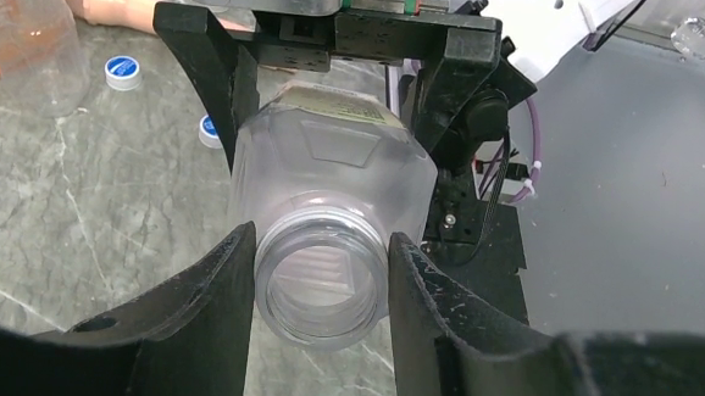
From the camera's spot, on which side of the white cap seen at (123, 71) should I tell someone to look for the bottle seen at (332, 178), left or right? Right.
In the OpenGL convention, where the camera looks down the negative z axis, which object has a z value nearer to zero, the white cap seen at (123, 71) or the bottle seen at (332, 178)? The bottle.
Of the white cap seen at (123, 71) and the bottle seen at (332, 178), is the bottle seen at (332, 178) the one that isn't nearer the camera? No.
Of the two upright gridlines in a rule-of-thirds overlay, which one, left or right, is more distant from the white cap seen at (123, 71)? Right.
